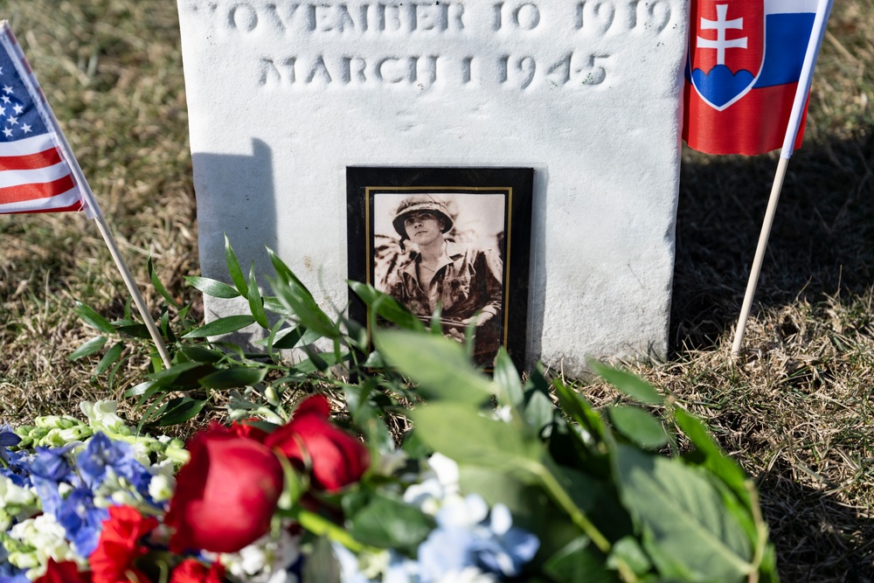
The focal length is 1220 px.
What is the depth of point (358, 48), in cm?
78.7
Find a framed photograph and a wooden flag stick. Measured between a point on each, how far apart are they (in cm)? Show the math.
Framed photograph: pixel (446, 249), depth ~ 83.9 cm
Wooden flag stick: pixel (107, 237), depth ~ 79.1 cm
Offset across the image ~ 22.0 cm
Depth offset = 83.9 - 79.1 = 4.8 cm
Total distance = sqrt(offset across the image**2 + depth offset**2) = sqrt(22.0**2 + 4.8**2) = 22.5 cm
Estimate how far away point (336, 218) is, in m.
0.834
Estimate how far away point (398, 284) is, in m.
0.847
